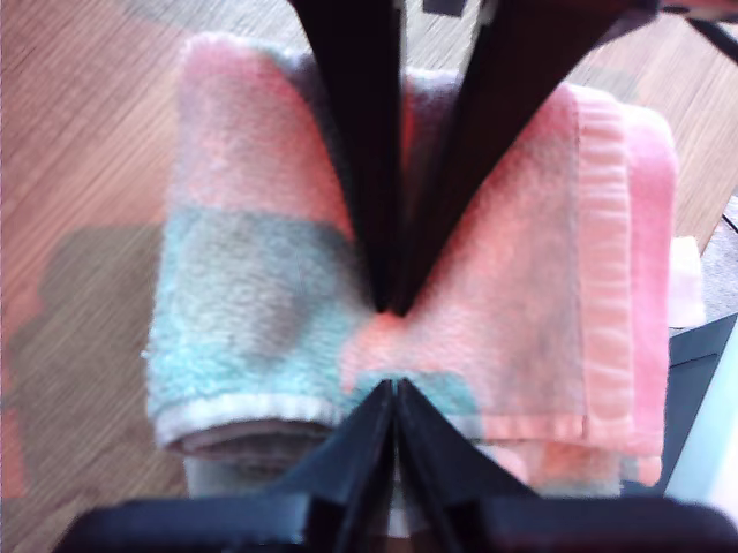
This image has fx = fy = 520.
Which is further into the scene, the surface at (518, 520) or the surface at (187, 278)?
Options: the surface at (518, 520) | the surface at (187, 278)
the surface at (187, 278)

Give me the depth of the surface at (529, 204).
Options: 137mm | 17mm | 34mm | 68mm
137mm

What depth does the camera see the surface at (107, 309) at?
Options: 205mm | 289mm | 407mm | 146mm
146mm

From this vantage point, how far off is the surface at (374, 419)?
Options: 107mm | 469mm | 224mm
107mm

Depth to the surface at (276, 330), please.
Options: 115mm | 31mm | 60mm | 16mm
115mm

